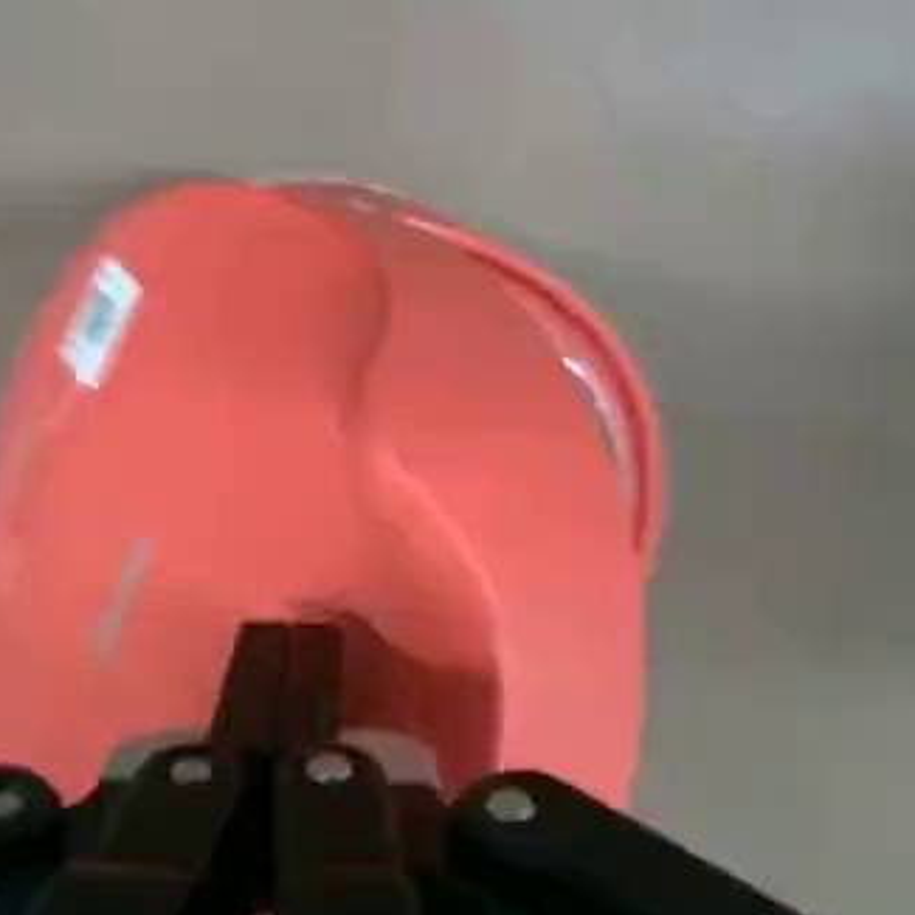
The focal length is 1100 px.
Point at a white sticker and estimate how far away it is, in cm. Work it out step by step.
Position in the image: (111, 297)
Endpoints: (75, 374), (124, 269)
Size in pixels = sqrt((124 - 75)^2 + (374 - 269)^2) = 116 px
Physical size: about 1.7 cm
Distance = focal length * physical size / size in pixels = 1100 * 1.7 / 116 = 16.1 cm
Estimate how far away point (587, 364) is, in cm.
32.2
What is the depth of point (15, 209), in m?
0.417
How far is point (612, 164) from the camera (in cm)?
45.8
